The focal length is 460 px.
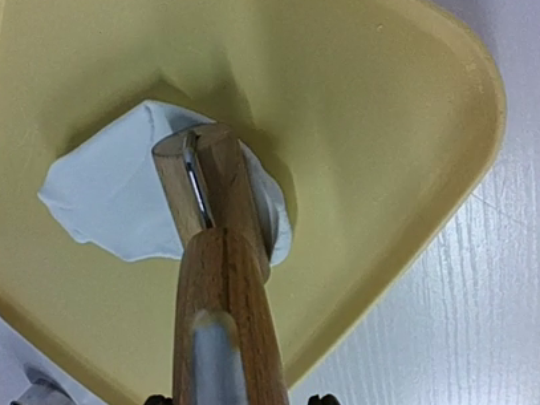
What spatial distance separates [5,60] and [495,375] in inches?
10.50

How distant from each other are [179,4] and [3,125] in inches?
5.00

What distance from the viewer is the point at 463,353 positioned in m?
0.176

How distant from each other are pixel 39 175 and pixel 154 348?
0.378ft

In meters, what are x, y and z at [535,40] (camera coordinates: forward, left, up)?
(0.113, -0.078, 0.046)

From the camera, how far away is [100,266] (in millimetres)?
228

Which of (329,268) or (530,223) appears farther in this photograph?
(329,268)

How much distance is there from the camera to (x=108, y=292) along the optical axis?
9.33 inches

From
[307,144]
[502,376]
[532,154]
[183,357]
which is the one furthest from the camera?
[502,376]

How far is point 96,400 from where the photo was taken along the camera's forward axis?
0.323 metres

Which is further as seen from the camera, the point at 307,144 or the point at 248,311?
the point at 307,144

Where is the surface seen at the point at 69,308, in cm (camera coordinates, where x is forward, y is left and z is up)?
(26.3, 12.5, -6.8)

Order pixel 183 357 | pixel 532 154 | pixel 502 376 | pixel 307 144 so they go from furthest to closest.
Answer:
pixel 502 376 > pixel 307 144 > pixel 532 154 > pixel 183 357

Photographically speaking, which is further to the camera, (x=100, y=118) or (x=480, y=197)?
(x=100, y=118)

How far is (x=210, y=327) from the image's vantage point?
0.299 ft

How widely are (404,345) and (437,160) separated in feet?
0.285

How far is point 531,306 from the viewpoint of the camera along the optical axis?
155 mm

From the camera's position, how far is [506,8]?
4.41 inches

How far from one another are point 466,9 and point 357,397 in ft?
0.590

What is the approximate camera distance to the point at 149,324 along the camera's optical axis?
23.7 centimetres

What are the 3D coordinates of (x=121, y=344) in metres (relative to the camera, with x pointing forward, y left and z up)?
(0.259, 0.089, -0.087)

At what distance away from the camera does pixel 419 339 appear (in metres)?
0.180

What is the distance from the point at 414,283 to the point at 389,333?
0.030 meters
